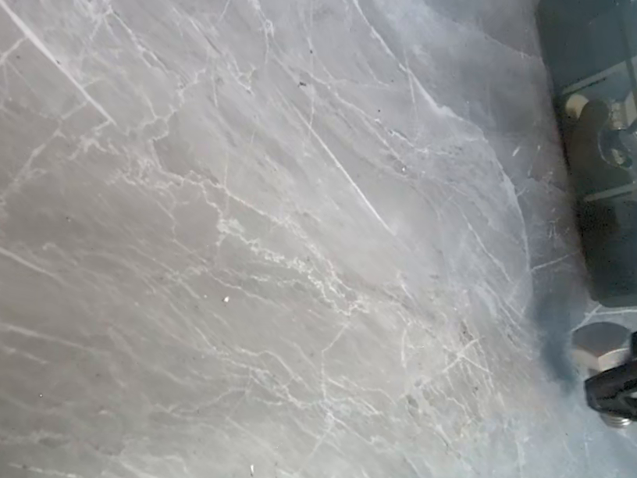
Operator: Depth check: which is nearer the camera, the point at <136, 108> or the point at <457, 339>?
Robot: the point at <136, 108>
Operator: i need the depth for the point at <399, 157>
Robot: approximately 25.1 cm
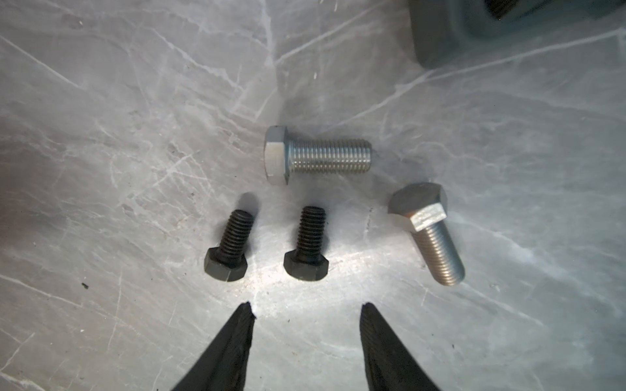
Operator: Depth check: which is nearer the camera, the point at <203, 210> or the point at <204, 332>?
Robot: the point at <203, 210>
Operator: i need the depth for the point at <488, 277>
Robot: approximately 12.2 cm
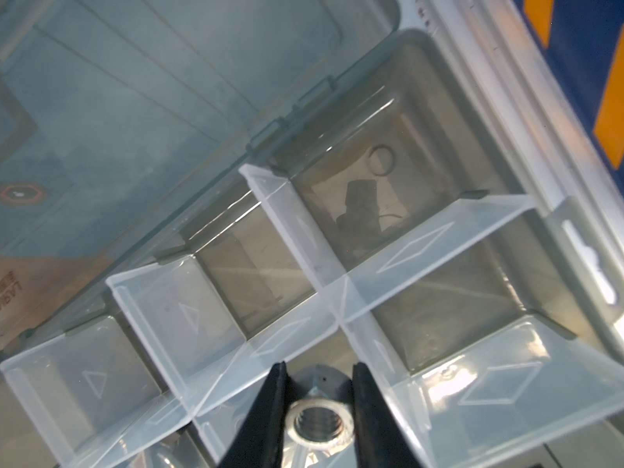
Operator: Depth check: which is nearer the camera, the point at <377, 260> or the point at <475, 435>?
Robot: the point at <475, 435>
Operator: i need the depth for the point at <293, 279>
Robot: approximately 15.5 cm
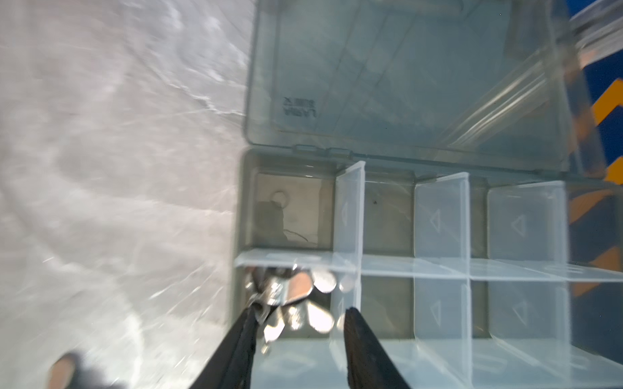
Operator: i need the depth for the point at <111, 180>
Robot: approximately 16.7 cm
